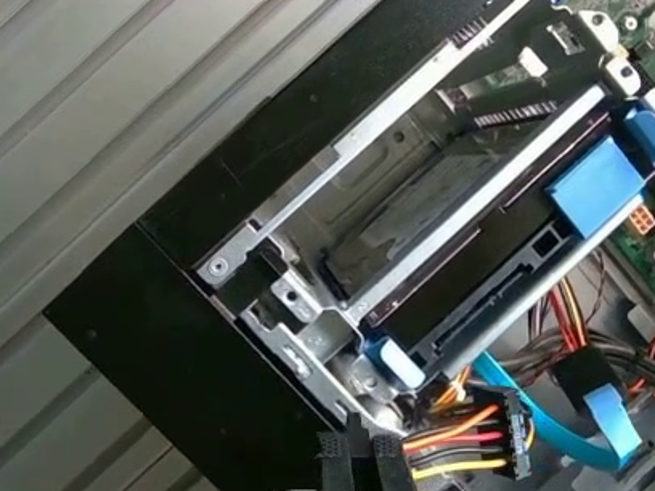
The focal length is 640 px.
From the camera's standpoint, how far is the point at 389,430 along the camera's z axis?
187 mm

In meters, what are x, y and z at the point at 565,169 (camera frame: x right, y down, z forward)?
(0.074, -0.024, 0.197)

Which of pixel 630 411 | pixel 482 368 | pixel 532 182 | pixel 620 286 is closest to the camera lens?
pixel 532 182

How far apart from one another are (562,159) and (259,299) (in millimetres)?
103

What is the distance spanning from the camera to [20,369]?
1.114 ft

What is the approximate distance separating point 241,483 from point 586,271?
0.839 feet

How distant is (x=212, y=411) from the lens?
0.173 metres

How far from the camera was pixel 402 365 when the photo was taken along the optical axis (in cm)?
18.9

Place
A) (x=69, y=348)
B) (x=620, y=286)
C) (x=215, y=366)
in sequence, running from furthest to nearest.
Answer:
(x=620, y=286)
(x=69, y=348)
(x=215, y=366)

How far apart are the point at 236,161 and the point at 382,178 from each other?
18.7 cm

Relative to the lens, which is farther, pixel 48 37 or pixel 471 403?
pixel 48 37

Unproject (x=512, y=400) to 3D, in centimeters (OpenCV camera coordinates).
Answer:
(5.1, 4.3, 17.8)

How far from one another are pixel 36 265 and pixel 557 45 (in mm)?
274

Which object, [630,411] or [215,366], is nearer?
[215,366]

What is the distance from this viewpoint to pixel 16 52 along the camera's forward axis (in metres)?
0.319

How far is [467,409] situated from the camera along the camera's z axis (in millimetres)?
184

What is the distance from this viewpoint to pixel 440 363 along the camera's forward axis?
20.3 cm

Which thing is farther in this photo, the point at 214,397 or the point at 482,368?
the point at 482,368

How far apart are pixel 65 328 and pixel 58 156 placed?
0.622 ft

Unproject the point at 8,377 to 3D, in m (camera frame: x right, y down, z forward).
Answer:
(-0.171, 0.071, 0.340)

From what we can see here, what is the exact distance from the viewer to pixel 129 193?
0.335 m

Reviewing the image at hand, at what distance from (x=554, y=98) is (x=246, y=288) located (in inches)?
5.43

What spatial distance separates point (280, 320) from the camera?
0.187m
